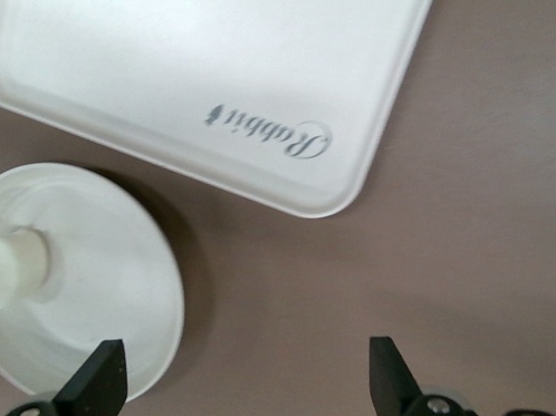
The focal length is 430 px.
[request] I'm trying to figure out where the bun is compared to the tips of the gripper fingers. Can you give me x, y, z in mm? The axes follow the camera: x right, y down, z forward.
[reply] [-185, -2, 149]
